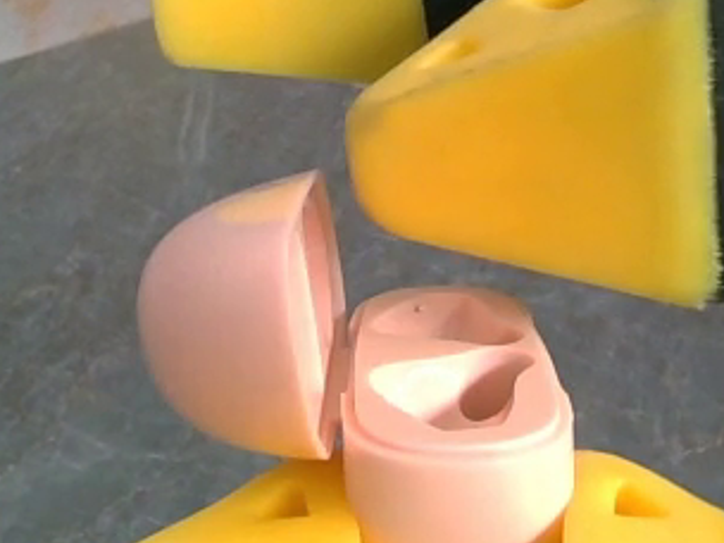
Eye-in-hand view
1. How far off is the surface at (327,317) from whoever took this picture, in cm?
8.6
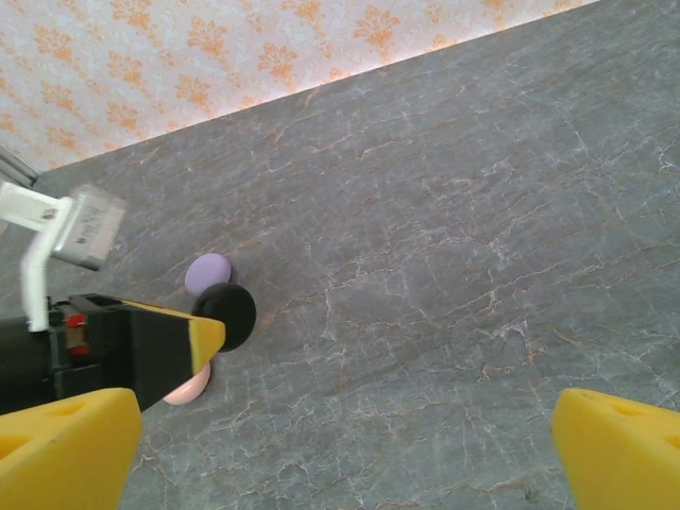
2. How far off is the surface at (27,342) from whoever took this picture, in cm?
19.2
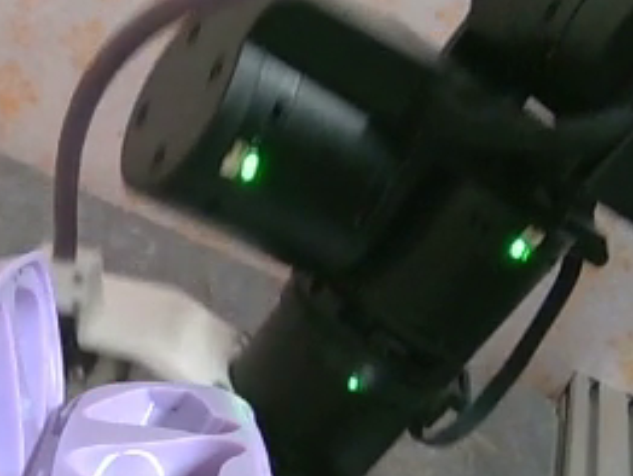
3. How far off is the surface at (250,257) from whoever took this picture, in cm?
78.3
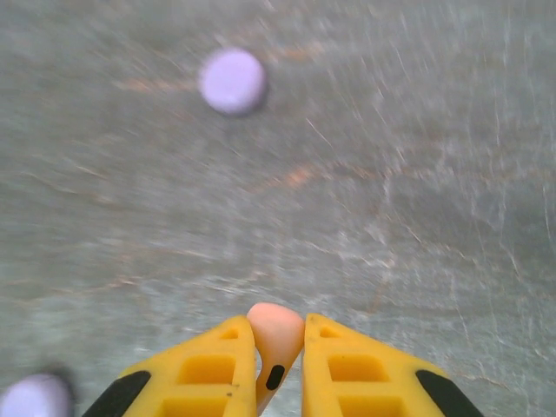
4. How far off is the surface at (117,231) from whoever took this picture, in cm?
26.3
